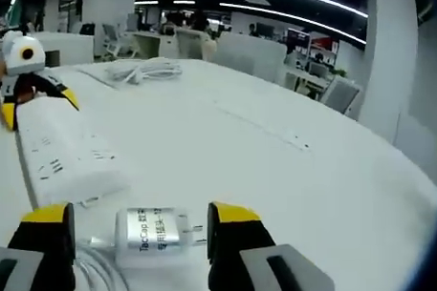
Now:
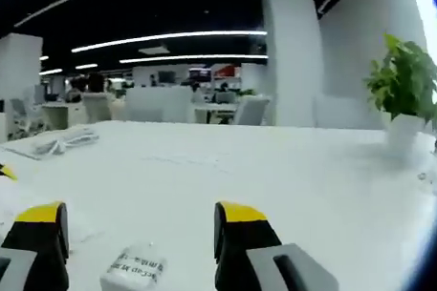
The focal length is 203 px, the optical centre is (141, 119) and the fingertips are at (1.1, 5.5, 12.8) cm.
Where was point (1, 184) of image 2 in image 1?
[57, 107]
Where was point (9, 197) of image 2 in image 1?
[57, 123]
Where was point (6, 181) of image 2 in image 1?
[64, 105]
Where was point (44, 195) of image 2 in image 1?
[101, 125]
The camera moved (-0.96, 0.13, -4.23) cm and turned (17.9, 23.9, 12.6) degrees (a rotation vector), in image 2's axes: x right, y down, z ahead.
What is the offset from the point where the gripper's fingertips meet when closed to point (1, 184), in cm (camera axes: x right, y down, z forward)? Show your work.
Match in image 1: (57, 107)
Lens distortion: too large to triangulate
Depth by eye: about 23.1 cm
Right of the camera: about -20.3 cm
Down from the camera: about 9.5 cm
Offset = (right, down, depth) - fingertips = (-20.3, 9.5, 23.1) - (1.1, 5.5, 12.8) = (-21.4, 4.0, 10.3) cm
Between the fingers? no
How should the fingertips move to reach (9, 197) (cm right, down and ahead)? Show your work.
Match in image 1: (57, 123)
Lens distortion: too large to triangulate
Depth by eye: about 20.4 cm
Right of the camera: about -16.9 cm
Down from the camera: about 9.9 cm
Offset = (right, down, depth) - fingertips = (-16.9, 9.9, 20.4) - (1.1, 5.5, 12.8) = (-18.0, 4.4, 7.6) cm
Between the fingers? no
